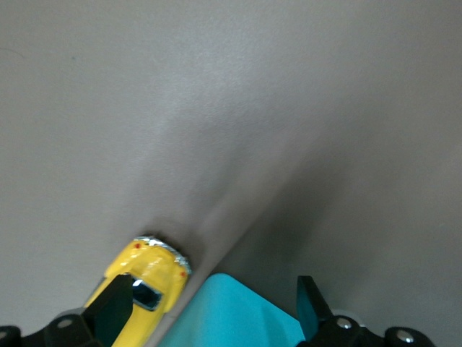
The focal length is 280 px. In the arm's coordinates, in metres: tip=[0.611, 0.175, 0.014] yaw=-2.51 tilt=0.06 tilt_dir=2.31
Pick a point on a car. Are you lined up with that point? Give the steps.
Car: at (148, 285)
Spot straight below the gripper: (217, 262)
Offset right in the picture ≈ -0.041 m
Offset up in the picture ≈ -0.002 m
Picture right, in the arm's axes = (cos(yaw), sin(yaw)) = (cos(-2.51), sin(-2.51)) = (-0.807, -0.590)
Picture up, in the arm's axes = (-sin(yaw), cos(yaw)) = (0.590, -0.807)
Move = offset right × picture right + offset up × picture up = -0.041 × (-0.807, -0.590) + (-0.002) × (0.590, -0.807) = (0.032, 0.026) m
Goal = tip + move = (0.611, 0.175) + (0.032, 0.026) = (0.643, 0.201) m
Distance to move = √(0.032² + 0.026²) = 0.041 m
Lined up (within 0.02 m)? 0.041 ≥ 0.02, so no
